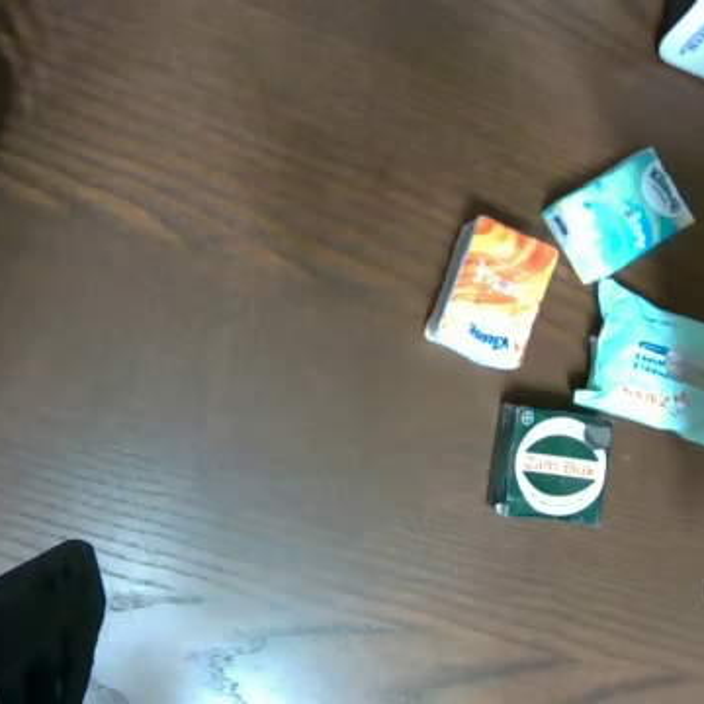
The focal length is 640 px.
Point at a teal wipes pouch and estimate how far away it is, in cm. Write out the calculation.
Location: (673, 372)
Opposite edges: (652, 426), (694, 321)
Span in pixels = sqrt((694 - 652)^2 + (426 - 321)^2) = 113 px
Physical span: about 6.7 cm
Depth = focal length * physical span / span in pixels = 640 * 6.7 / 113 = 37.9 cm
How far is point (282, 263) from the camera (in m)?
0.354
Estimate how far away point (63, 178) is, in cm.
33.0
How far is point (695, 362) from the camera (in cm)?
37.1
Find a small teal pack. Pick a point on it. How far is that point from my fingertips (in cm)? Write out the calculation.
Where the fingertips would meet: pixel (394, 578), depth: about 9.5 cm
Small teal pack: pixel (618, 212), depth: about 36.8 cm
Forward = object depth - fingertip depth = 36.8 - 9.5 = 27.3 cm
Right of the fingertips: about 12.8 cm
Down from the fingertips: about -11.6 cm
Straight-line distance = sqrt(forward^2 + right^2 + down^2) = sqrt(27.3^2 + 12.8^2 + (-11.6)^2) = 32.3 cm
